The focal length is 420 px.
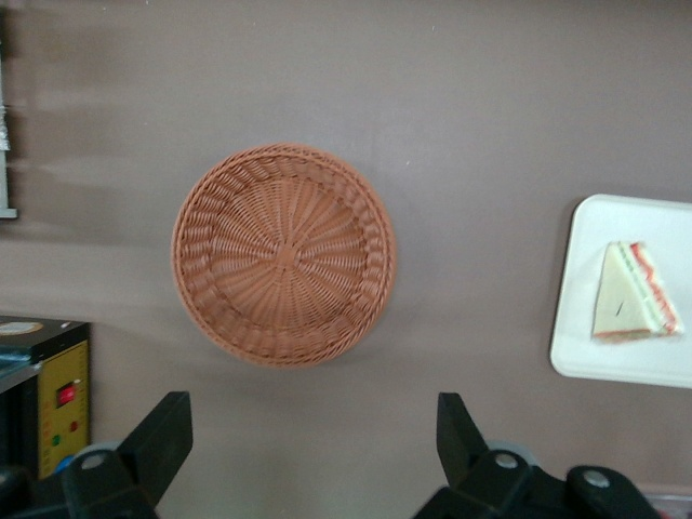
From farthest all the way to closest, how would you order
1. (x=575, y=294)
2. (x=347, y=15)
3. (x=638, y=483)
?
(x=638, y=483) > (x=575, y=294) > (x=347, y=15)

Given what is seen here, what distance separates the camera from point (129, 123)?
22.71 inches

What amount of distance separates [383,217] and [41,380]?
1.527ft

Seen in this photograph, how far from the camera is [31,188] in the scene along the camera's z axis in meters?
0.588

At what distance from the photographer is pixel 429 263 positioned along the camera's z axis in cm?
60.1

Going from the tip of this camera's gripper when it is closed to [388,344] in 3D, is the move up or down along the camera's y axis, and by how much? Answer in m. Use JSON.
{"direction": "down", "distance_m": 0.064}

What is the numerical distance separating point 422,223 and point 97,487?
0.536 meters

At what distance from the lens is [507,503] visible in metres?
0.089

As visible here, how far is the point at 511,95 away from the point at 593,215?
8.01 inches

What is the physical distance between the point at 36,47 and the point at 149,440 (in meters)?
0.672

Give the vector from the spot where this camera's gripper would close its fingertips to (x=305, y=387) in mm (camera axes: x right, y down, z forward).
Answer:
(-53, 130, 461)

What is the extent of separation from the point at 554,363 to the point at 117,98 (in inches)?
28.57

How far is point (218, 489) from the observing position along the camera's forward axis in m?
0.644

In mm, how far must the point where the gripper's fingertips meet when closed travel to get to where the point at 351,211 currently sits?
435

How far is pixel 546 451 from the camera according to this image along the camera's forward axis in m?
0.637

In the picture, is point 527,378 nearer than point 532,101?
No

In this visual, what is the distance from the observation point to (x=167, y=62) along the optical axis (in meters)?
0.567

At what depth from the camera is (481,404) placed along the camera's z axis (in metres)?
0.628

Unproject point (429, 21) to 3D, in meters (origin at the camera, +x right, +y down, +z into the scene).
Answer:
(0.109, -0.328, 0.561)

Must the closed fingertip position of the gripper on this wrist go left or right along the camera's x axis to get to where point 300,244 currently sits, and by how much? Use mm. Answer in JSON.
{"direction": "left", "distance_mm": 56}

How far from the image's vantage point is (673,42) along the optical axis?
1.853 feet

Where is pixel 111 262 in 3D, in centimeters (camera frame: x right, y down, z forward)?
(-34.1, -0.4, 60.1)

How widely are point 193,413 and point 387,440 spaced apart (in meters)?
0.297

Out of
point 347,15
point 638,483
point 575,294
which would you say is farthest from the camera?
point 638,483

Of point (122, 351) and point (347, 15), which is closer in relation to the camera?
point (347, 15)

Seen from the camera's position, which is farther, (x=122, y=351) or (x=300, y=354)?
(x=122, y=351)

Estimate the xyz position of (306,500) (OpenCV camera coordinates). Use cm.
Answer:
(-6.6, 36.4, 64.6)
